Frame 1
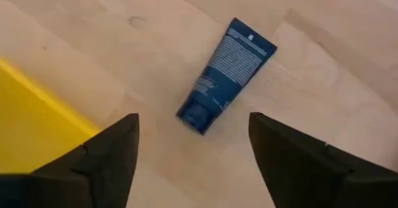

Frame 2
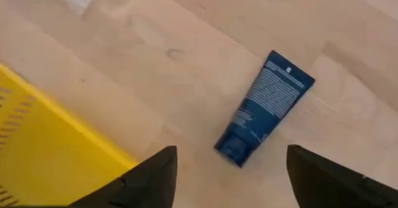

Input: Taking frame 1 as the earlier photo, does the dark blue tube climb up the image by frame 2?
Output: no
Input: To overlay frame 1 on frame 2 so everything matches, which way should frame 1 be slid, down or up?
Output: down
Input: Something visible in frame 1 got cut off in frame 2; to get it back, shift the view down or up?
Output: down
